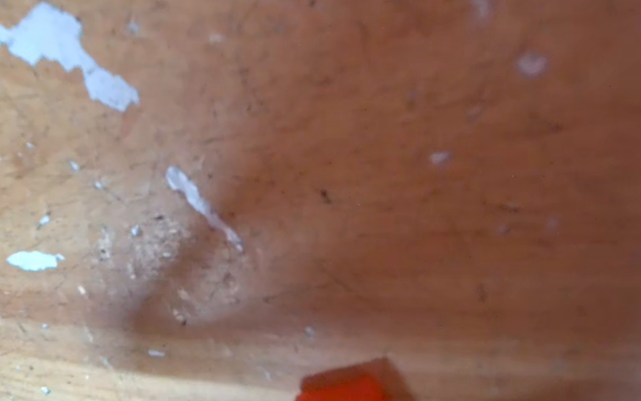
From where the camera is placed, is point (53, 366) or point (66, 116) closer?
point (66, 116)

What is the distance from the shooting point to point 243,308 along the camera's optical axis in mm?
92

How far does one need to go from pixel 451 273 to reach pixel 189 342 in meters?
0.05

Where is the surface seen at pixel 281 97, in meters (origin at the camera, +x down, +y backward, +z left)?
(-0.015, -0.075, 0.007)

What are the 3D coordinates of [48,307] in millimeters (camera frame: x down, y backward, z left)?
(24, -102, 66)

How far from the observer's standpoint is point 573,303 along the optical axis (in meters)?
0.08

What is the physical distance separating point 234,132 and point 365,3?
0.03 m

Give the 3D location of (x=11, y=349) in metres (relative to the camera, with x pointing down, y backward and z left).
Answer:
(0.038, -0.110, 0.083)

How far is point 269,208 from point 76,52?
1.70 inches

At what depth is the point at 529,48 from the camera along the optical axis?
0.07 metres

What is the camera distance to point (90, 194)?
0.288 feet

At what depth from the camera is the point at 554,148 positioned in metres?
0.07

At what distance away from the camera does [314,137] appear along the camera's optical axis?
77 mm

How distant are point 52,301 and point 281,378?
5.7cm

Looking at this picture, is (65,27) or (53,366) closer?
(65,27)

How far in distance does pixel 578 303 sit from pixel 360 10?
0.05m

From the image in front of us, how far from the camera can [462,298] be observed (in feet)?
0.27

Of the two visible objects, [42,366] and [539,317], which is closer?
[539,317]

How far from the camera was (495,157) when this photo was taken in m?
0.07

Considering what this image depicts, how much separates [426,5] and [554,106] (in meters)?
0.02

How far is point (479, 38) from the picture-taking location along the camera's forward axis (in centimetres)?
6.9
